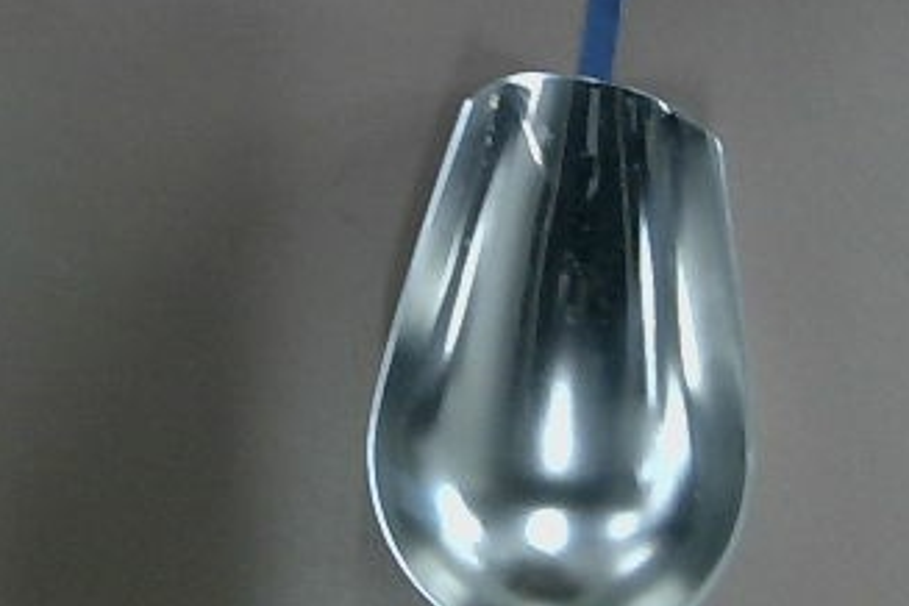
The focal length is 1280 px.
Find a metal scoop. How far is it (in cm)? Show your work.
Location: (560, 415)
Edges: (367, 461), (745, 439)
Apparent span = √((745 - 367)² + (461 - 439)²) = 379 px
True span ≈ 10.2 cm
Distance = focal length · true span / apparent span = 1280 · 10.2 / 379 = 34.4 cm
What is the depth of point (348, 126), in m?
0.381
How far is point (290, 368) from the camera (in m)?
0.379
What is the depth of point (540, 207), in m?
0.349
